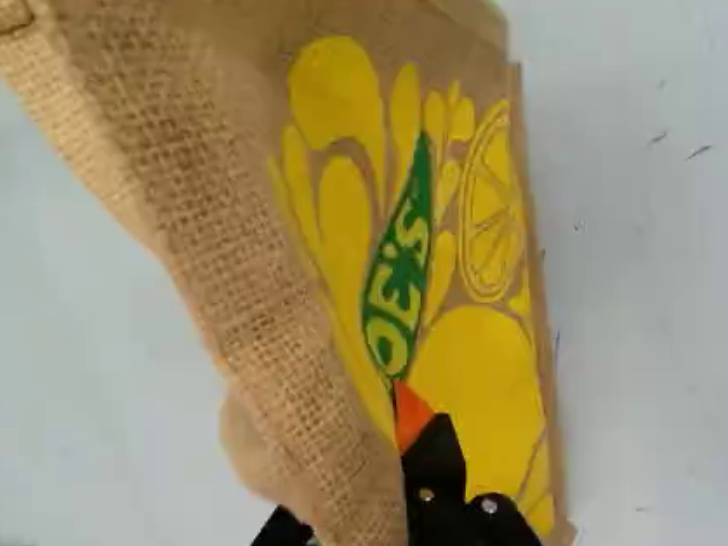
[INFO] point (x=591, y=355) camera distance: 38 cm.
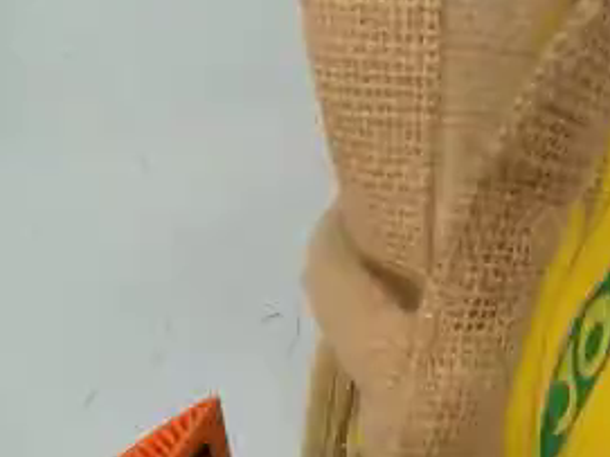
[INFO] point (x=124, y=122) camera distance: 47 cm.
